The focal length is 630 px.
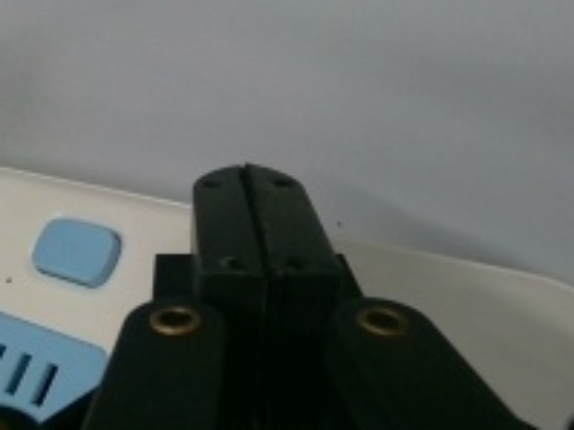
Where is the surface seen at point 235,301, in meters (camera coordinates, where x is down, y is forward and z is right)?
(0.010, 0.077, -0.007)

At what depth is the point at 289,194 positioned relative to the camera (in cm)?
9.8

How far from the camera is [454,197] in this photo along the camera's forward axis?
0.139 metres

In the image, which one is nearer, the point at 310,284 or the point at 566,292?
the point at 310,284

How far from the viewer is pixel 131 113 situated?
0.168 m

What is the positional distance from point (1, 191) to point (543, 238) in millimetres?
112

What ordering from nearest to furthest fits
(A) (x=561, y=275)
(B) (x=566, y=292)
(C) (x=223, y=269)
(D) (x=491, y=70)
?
1. (C) (x=223, y=269)
2. (B) (x=566, y=292)
3. (A) (x=561, y=275)
4. (D) (x=491, y=70)

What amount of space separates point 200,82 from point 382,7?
0.051 metres

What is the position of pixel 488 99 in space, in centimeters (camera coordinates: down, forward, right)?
(-2.6, 14.7, 4.4)

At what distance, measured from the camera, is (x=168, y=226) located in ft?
0.384

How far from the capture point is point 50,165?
6.56 inches

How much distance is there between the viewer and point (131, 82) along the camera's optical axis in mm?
174

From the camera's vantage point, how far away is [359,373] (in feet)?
0.219

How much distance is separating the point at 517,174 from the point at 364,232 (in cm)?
3.3

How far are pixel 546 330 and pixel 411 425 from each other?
0.156 feet

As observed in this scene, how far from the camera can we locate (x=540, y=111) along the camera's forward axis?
0.471 ft

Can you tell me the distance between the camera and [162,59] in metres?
0.174

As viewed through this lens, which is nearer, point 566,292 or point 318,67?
point 566,292

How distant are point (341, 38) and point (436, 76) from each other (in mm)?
27

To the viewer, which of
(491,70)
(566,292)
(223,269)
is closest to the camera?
(223,269)

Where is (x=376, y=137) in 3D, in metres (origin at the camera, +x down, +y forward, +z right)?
(-0.018, 0.149, 0.020)

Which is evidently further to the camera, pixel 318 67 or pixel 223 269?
pixel 318 67
